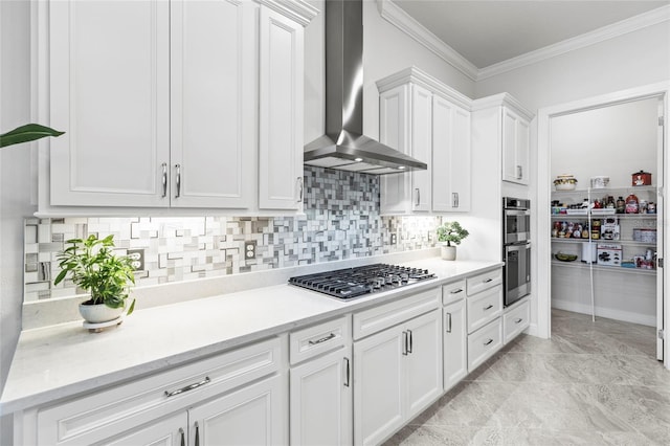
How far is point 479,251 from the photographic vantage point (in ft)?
10.7

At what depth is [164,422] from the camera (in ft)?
3.51

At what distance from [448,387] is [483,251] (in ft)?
4.65

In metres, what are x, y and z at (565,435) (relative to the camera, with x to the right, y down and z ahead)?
(1.41, 1.30, 2.03)

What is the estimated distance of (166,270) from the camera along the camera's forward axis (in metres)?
1.65

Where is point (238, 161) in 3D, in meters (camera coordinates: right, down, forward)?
(-0.46, -0.29, 1.56)

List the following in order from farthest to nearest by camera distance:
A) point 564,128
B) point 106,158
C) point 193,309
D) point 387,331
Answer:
point 564,128 > point 387,331 > point 193,309 > point 106,158

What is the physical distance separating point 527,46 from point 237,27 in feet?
10.9

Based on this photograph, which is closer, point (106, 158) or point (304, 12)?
point (106, 158)

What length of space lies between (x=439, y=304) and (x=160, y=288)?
5.53 feet

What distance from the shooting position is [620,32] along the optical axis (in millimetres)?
3135

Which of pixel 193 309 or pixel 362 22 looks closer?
pixel 193 309

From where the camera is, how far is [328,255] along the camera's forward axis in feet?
7.90

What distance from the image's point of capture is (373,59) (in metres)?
2.77

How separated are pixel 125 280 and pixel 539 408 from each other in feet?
8.73

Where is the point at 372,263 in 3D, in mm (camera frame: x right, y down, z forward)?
(301, 326, 2684)

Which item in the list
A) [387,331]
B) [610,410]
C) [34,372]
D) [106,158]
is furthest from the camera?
[610,410]

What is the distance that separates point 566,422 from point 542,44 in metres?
3.49

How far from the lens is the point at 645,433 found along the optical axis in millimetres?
2033

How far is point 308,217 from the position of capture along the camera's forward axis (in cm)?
229

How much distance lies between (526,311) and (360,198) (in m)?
2.36

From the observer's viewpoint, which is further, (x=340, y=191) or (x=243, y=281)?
(x=340, y=191)

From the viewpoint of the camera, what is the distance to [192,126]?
4.64 feet
